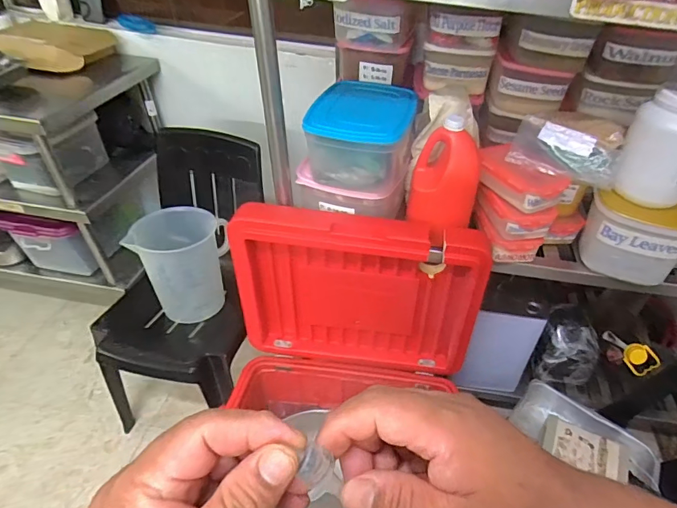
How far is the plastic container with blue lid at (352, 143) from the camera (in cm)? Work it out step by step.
Edges: (301, 126), (412, 126)
True size ~ 24.8 cm
Size in pixels = 412 - 301 = 111 px
Focal length ~ 430 px
Distance from the camera = focal length * true size / size in pixels = 430 * 24.8 / 111 = 96.1 cm
